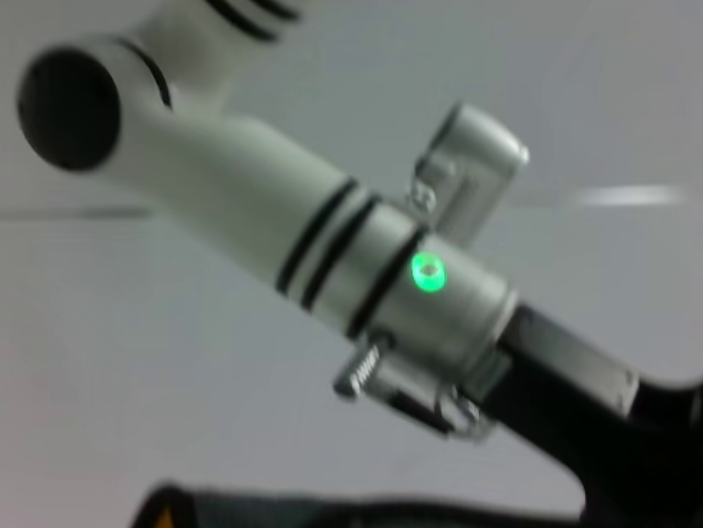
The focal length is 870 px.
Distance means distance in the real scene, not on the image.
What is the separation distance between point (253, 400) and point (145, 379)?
0.287ft

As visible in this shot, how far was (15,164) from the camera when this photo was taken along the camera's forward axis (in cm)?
59.2

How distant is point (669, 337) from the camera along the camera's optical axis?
77.9 centimetres

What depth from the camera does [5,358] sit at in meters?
0.645

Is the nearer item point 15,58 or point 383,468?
point 15,58

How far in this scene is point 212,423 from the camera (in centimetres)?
70.0

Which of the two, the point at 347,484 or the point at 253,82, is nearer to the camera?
the point at 253,82

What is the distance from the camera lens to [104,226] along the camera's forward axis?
2.062ft

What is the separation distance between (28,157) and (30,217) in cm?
4.5

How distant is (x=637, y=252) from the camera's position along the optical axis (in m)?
0.736

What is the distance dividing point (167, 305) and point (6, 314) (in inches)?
4.51

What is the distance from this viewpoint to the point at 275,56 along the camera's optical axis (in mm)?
603

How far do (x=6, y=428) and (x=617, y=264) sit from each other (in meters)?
0.504

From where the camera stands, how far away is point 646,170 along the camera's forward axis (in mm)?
710

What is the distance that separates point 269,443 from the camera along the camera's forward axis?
0.717 metres

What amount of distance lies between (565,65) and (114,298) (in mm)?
380

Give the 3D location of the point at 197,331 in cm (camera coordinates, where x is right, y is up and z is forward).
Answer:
(-11.9, -5.2, 67.0)

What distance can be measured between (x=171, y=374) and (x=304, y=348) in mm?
105

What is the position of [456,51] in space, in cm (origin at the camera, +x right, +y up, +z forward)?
(7.6, 15.4, 63.0)

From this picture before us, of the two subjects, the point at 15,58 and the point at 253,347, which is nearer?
the point at 15,58

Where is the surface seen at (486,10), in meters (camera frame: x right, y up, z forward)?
(0.097, 0.181, 0.625)
